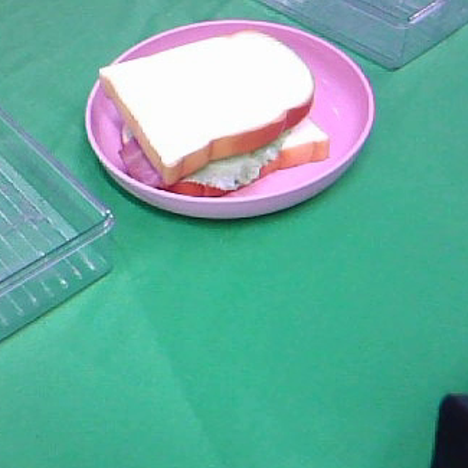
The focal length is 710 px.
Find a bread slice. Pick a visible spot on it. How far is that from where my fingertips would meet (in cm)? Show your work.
Where the fingertips would meet: pixel (193, 449), depth ≈ 12.1 cm
Bread slice: pixel (199, 102), depth ≈ 48.7 cm
Ahead = object depth - fingertip depth = 48.7 - 12.1 = 36.6 cm
Right of the fingertips ≈ 0.4 cm
Down from the fingertips ≈ -14.1 cm
Distance = √(ahead² + right² + down²) = √(36.6² + 0.4² + (-14.1)²) = 39.2 cm
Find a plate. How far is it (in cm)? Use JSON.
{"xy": [343, 105], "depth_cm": 53.9}
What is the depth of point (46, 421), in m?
0.398
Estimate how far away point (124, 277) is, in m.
0.461
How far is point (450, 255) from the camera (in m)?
0.458
